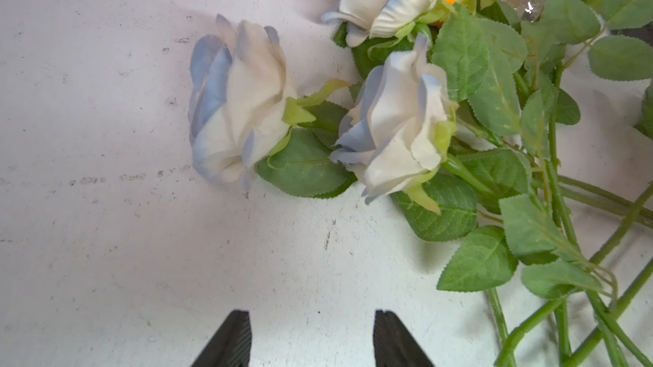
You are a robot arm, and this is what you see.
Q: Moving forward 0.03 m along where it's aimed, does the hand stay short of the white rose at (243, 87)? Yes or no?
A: Yes.
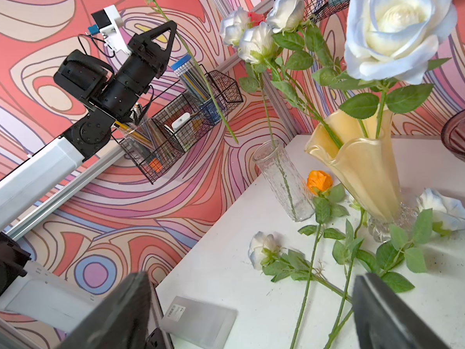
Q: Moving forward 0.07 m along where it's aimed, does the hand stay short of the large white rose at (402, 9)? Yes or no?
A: Yes.
